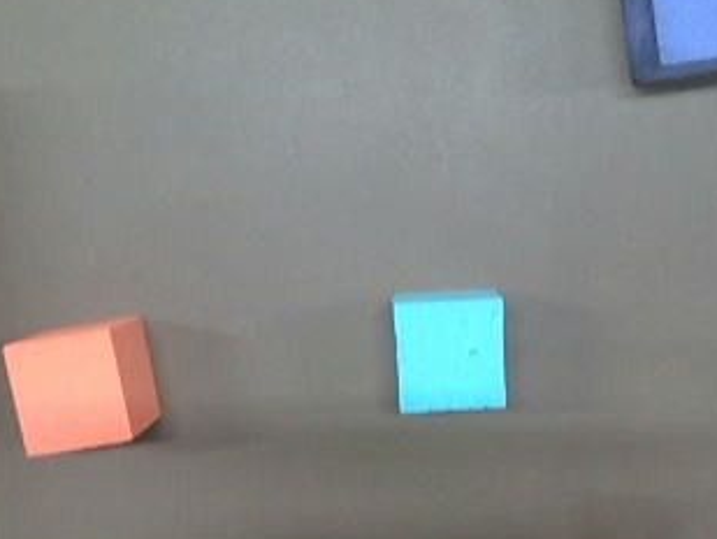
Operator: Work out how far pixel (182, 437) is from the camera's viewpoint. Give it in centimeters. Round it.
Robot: approximately 55 cm
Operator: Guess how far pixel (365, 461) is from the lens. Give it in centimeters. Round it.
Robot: approximately 54 cm
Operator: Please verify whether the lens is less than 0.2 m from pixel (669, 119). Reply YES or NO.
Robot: NO
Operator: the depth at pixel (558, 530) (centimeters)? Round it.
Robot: approximately 54 cm
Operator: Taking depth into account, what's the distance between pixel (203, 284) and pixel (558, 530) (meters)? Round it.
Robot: approximately 0.26 m
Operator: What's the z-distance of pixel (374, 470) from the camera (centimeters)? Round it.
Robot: approximately 54 cm
